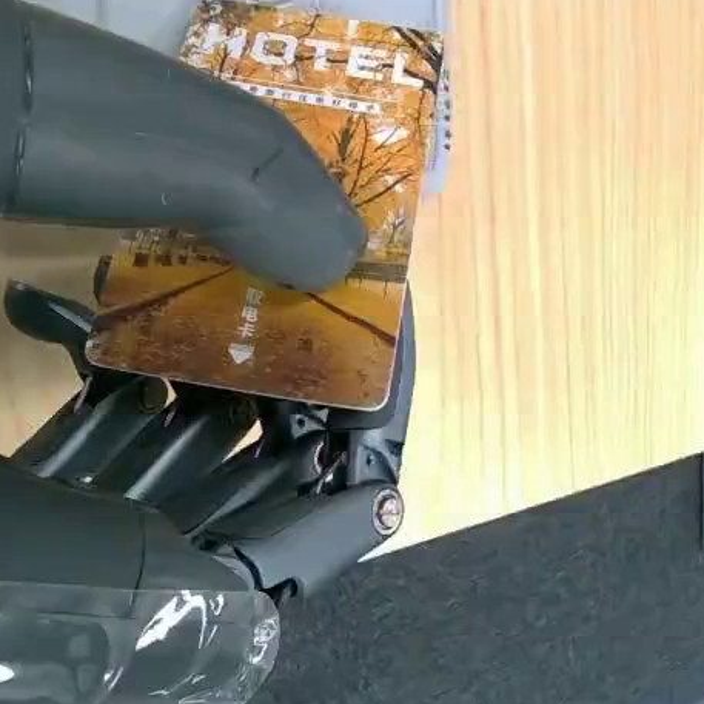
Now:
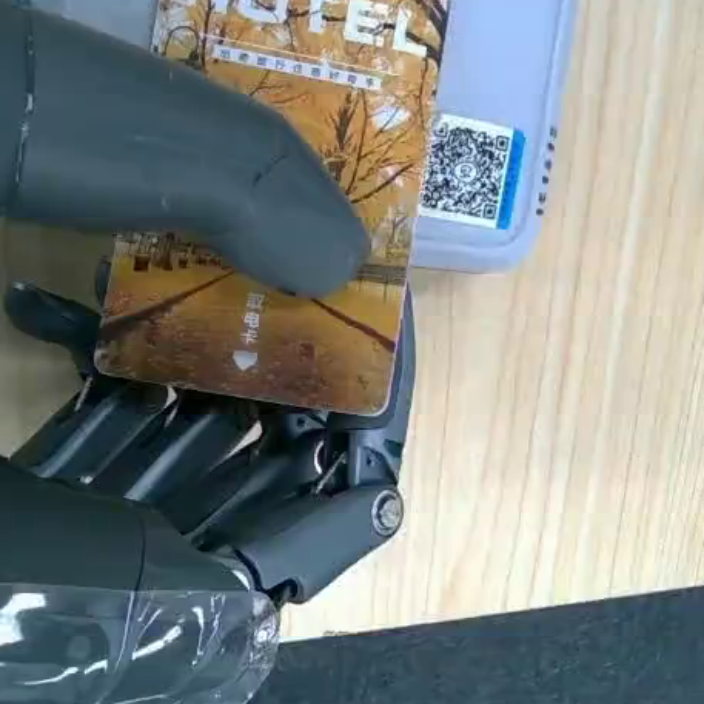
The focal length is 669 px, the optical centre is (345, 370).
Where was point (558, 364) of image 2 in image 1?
[490, 285]
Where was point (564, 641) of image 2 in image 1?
[546, 591]
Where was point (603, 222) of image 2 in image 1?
[505, 153]
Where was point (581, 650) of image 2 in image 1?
[563, 596]
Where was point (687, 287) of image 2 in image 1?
[588, 200]
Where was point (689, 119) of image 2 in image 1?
[562, 52]
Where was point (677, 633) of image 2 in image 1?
[647, 562]
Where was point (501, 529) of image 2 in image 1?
[468, 443]
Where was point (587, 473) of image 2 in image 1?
[534, 380]
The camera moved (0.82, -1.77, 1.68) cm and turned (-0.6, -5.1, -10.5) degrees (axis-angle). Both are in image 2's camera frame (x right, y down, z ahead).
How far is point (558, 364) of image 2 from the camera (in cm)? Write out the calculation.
In image 1: (490, 285)
Lens distortion: small
With the camera's turn undone = (490, 285) rotated by (0.6, 5.1, 10.5) degrees = (568, 310)
Shift in y = 310 − 364 = -54 px
Pixels from centre = 310 − 370 = -60 px
Depth = (focal length × move down − pixels from centre × move ahead) ÷ shift = (669 × (-1.77) − (-60) × 1.68) ÷ (-54) = (-1184.13 − (-100.8)) ÷ (-54) = -1083.33 ÷ (-54) = 20.1 cm
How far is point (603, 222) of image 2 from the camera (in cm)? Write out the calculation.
In image 1: (505, 153)
Lens distortion: small
With the camera's turn undone = (505, 153) rotated by (0.6, 5.1, 10.5) degrees = (609, 178)
Shift in y = 178 − 222 = -44 px
Pixels from centre = 178 − 370 = -192 px
Depth = (focal length × move down − pixels from centre × move ahead) ÷ shift = (669 × (-1.77) − (-192) × 1.68) ÷ (-44) = (-1184.13 − (-322.56)) ÷ (-44) = -861.57 ÷ (-44) = 19.6 cm
